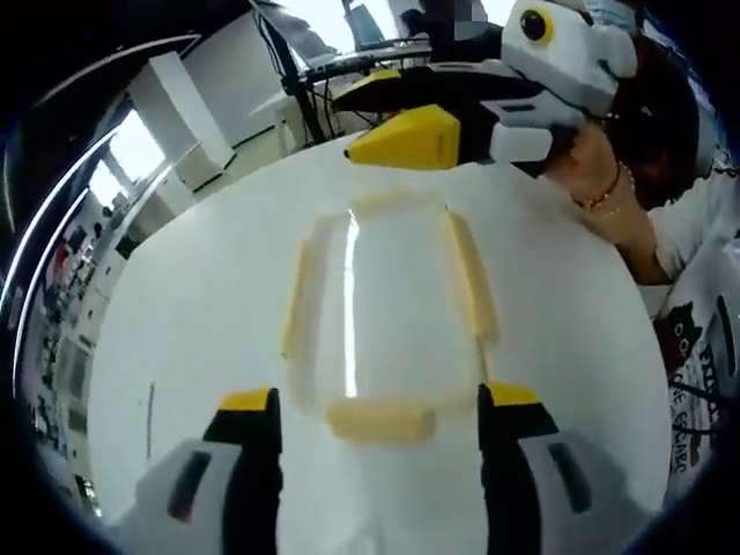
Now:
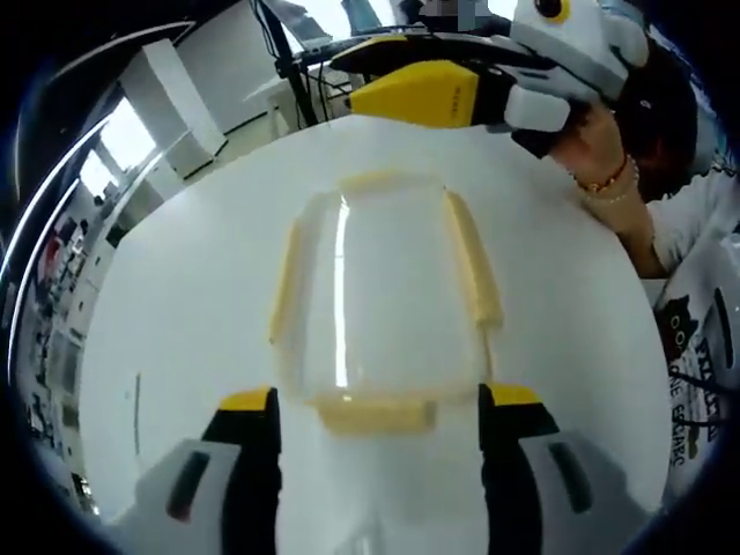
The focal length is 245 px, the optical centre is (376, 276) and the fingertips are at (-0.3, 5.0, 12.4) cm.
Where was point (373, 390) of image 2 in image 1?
[377, 399]
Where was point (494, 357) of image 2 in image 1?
[491, 371]
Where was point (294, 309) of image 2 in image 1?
[304, 325]
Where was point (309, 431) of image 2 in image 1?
[316, 438]
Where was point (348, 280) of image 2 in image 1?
[357, 298]
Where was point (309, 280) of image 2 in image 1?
[319, 298]
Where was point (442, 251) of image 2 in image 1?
[443, 270]
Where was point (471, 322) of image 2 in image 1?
[468, 336]
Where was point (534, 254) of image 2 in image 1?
[530, 271]
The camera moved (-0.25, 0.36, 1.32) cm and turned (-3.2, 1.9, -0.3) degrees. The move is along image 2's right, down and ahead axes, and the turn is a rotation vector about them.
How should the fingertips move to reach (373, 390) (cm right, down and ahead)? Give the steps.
Same point in image 1: (377, 399)
Lens distortion: small
Corrected for the turn = (377, 399) rotated by (3.2, -1.9, 0.3) degrees = (368, 382)
Parallax in y = 382 − 390 = -8 px, too small to triangulate
Depth by eye ≈ 13.7 cm
Right of the camera ≈ -0.2 cm
Down from the camera ≈ 6.9 cm
From the fingertips = (right, down, depth) − fingertips = (-0.2, 6.9, 13.7) − (-0.3, 5.0, 12.4) = (0.1, 1.9, 1.3) cm
Between the fingers? no
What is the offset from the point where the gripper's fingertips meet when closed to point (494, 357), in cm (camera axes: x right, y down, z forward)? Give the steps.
Same point in image 1: (491, 371)
Lens distortion: noticeable, but triangulation still works here
Corrected for the turn = (491, 371) rotated by (3.2, -1.9, 0.3) degrees = (479, 355)
Parallax in x = 479 − 494 = -15 px
Pixels from centre = 479 − 376 = 103 px
Depth = (focal length × move right − pixels from centre × move ahead) / parallax = (245 × (-0.25) − 103 × 1.32) / (-15) = (-61.25 − 135.96) / (-15) = -197.21 / (-15) = 13.1 cm
Right of the camera ≈ 7.2 cm
Down from the camera ≈ 5.0 cm
From the fingertips = (right, down, depth) − fingertips = (7.2, 5.0, 13.1) − (-0.3, 5.0, 12.4) = (7.5, 0.0, 0.7) cm
Between the fingers? no
